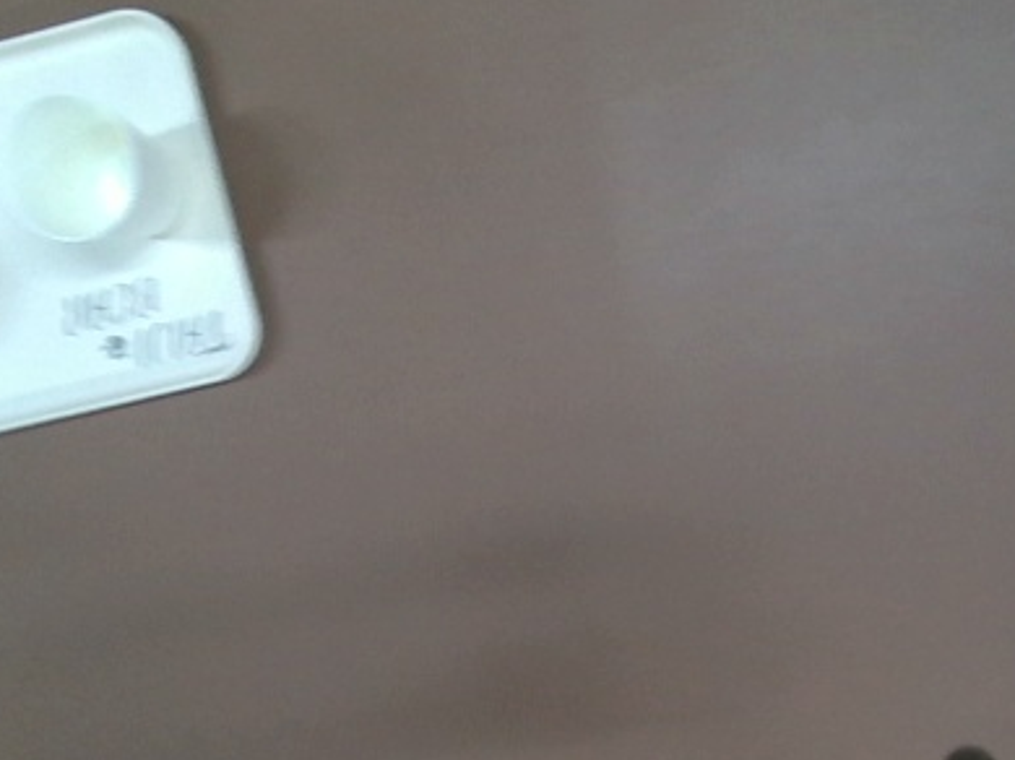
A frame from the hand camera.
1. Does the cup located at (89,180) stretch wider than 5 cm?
Yes
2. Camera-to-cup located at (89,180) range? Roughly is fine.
The depth of the cup located at (89,180) is 58 cm.
